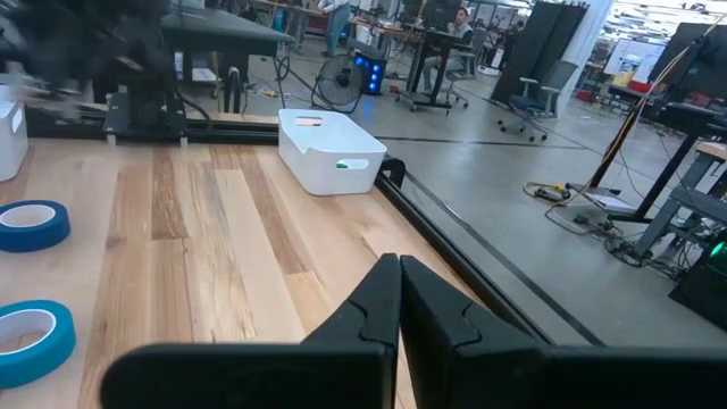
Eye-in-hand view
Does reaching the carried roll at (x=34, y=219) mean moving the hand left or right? Left.
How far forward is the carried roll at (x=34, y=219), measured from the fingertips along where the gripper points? 0.250 m.
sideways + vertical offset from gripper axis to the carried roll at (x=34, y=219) Left by 0.349 m; down by 0.090 m.
